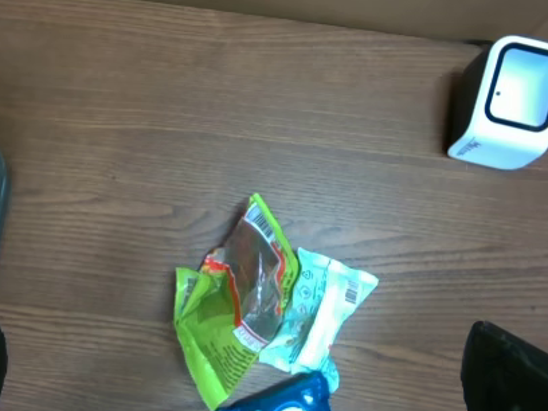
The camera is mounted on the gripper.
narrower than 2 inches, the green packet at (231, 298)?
No
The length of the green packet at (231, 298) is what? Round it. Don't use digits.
Six inches
